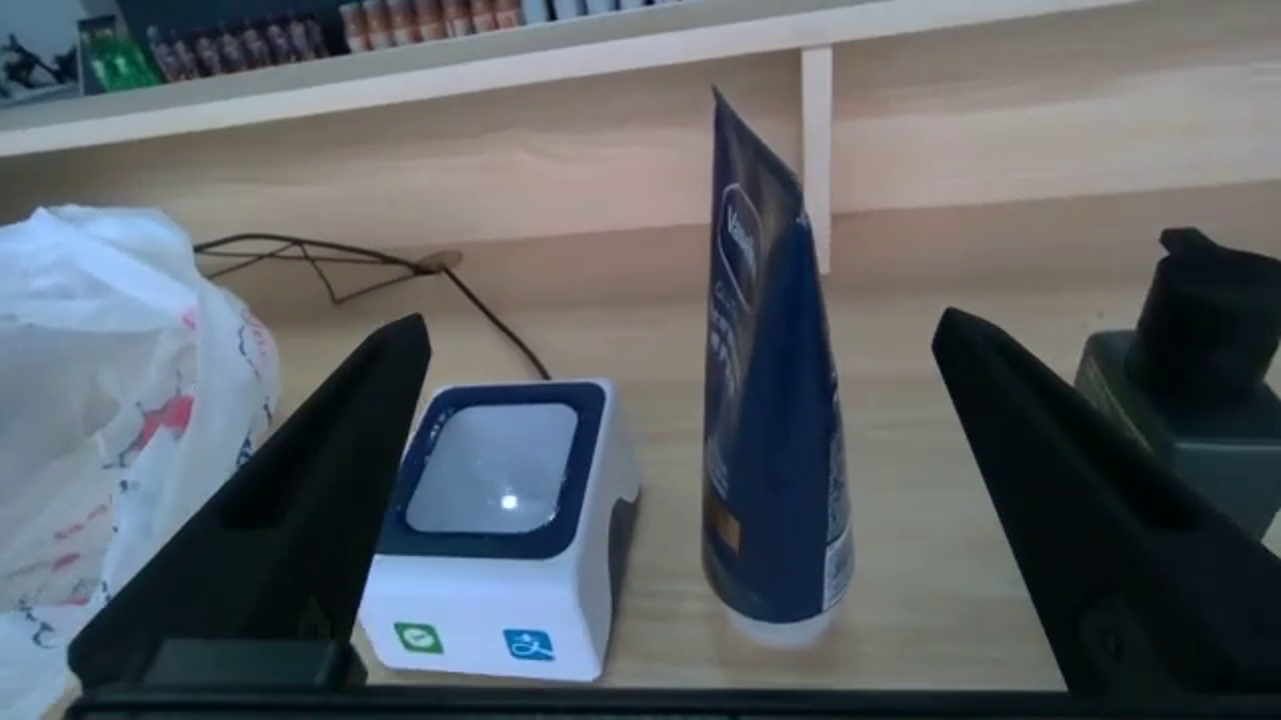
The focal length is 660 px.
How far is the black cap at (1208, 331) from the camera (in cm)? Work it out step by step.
Physical size ≈ 4.5 cm
Edge pixels: (1189, 401), (1231, 249)
Apparent size = √((1231 − 1189)² + (401 − 249)²) = 158 px
Distance = focal length × physical size / apparent size = 660 × 4.5 / 158 = 18.8 cm
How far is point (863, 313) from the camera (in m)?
0.43
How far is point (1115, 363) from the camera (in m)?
0.22
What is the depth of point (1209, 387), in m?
0.18
